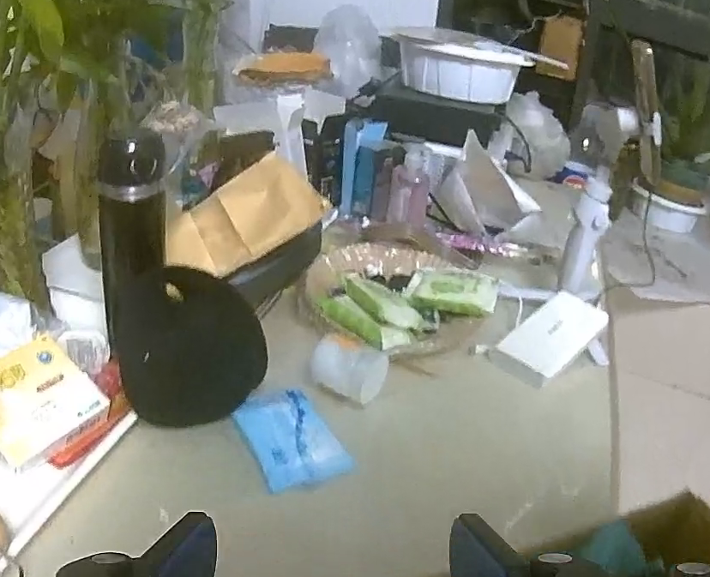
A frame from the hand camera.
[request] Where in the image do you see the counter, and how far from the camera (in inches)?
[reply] x=425, y=460, 22.2 inches
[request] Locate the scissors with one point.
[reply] no scissors in view
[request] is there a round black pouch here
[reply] yes
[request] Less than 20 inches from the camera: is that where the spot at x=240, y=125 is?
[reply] no
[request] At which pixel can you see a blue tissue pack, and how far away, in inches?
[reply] x=292, y=440, 21.4 inches
